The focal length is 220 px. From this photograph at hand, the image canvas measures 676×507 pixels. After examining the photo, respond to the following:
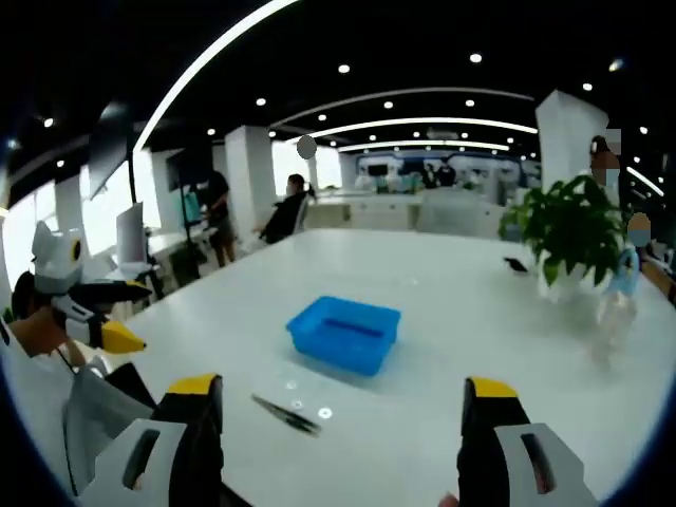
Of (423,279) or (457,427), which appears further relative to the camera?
(423,279)

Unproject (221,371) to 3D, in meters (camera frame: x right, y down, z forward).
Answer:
(-0.214, 0.183, 0.326)

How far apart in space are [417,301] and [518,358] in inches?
10.70

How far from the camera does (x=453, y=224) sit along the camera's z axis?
1.51 metres

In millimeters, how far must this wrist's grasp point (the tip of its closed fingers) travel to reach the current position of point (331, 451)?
174

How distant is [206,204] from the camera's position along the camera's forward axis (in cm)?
205.0

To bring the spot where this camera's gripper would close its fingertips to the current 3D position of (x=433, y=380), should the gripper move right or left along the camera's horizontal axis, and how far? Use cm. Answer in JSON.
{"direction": "right", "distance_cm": 13.5}

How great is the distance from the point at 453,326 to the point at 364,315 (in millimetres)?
184

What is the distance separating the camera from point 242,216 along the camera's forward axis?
369.3 cm

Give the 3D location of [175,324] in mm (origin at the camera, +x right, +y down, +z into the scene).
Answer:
(-438, 148, 458)

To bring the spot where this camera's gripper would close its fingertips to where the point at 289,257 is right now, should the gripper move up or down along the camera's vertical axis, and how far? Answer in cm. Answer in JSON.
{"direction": "up", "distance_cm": 10.8}

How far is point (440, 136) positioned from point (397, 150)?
1161 mm

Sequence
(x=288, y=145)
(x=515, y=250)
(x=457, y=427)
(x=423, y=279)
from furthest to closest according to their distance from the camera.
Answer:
(x=288, y=145) → (x=515, y=250) → (x=423, y=279) → (x=457, y=427)

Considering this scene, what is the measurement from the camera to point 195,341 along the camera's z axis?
0.40 metres

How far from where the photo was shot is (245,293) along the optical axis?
61.0 cm

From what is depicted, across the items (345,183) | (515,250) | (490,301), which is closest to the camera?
(490,301)

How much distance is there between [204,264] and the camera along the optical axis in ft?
7.09

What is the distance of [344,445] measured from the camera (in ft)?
0.68

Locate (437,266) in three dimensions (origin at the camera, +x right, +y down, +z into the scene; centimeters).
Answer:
(31.3, -0.7, 68.1)

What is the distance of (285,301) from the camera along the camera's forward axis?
55.3 centimetres

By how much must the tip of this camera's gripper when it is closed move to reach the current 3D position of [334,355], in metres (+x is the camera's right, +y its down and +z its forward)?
(-0.016, 0.077, 0.215)

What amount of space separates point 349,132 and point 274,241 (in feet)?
15.46

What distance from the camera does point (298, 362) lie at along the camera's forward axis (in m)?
0.35

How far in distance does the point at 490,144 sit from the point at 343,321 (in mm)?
5817

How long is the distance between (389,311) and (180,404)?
363mm

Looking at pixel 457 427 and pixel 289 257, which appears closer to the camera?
pixel 457 427

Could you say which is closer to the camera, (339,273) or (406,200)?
(339,273)
